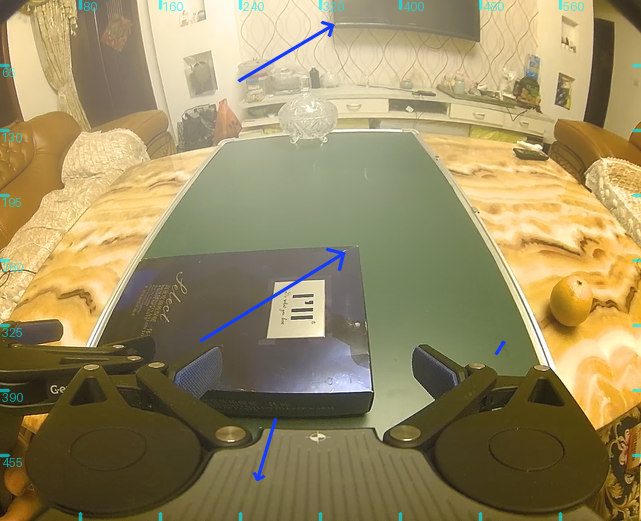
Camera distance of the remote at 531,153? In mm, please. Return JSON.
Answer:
{"result_mm": 687}
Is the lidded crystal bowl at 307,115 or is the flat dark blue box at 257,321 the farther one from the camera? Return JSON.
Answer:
{"result": "lidded crystal bowl"}
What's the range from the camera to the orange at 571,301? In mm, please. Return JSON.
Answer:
{"result_mm": 267}
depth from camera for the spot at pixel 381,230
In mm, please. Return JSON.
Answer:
{"result_mm": 438}
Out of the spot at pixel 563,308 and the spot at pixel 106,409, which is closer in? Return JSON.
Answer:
{"result": "spot at pixel 106,409"}
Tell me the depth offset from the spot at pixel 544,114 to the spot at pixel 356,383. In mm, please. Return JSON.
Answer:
{"result_mm": -1493}
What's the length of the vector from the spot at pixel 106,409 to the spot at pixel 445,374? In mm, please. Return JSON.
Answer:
{"result_mm": 107}
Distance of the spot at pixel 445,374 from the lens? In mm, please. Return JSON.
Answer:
{"result_mm": 98}
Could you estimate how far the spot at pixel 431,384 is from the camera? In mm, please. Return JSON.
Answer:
{"result_mm": 107}
